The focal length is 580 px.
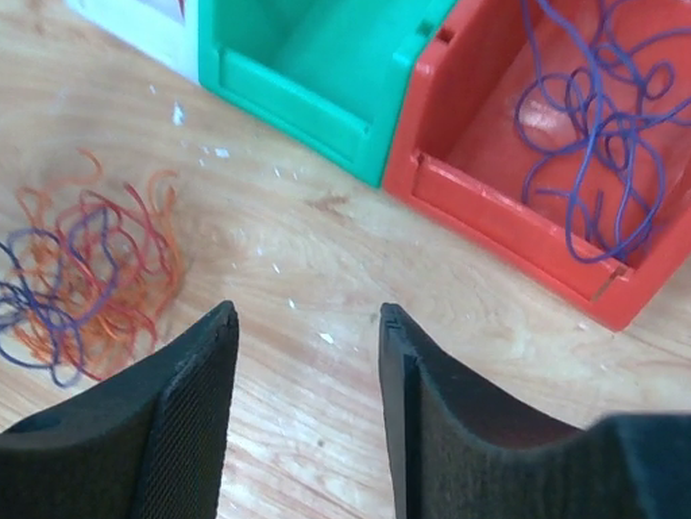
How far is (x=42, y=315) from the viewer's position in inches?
13.29

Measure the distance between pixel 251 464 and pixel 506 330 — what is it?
14.0 cm

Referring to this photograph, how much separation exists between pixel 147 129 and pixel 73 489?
0.329 meters

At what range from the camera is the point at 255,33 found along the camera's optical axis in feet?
1.016

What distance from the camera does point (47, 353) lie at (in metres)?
0.332

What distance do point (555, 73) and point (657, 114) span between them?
2.04 inches

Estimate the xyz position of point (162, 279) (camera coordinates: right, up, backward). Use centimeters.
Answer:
(-10.3, -1.1, -32.4)

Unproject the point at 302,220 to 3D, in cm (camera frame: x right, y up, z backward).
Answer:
(-2.3, 2.1, -31.1)

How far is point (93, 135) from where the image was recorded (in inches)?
14.20

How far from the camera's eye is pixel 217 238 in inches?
12.66

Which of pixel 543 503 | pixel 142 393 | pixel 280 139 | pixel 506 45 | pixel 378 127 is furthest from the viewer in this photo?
pixel 280 139

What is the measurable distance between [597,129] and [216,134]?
0.205 metres

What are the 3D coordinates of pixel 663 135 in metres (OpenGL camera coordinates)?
(0.149, 0.058, -0.272)

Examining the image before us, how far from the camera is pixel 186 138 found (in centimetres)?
34.2

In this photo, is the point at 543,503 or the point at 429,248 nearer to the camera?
the point at 543,503

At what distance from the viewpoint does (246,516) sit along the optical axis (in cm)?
28.3

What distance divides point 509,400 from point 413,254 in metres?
0.205

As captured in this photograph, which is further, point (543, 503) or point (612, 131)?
point (612, 131)

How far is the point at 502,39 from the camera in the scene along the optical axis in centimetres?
26.6

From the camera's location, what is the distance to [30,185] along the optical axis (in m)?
0.364

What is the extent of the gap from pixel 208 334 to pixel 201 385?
0.71 inches

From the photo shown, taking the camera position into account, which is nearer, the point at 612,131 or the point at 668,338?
the point at 668,338

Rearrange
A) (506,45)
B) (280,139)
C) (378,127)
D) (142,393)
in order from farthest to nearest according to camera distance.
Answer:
(280,139) > (506,45) > (378,127) > (142,393)
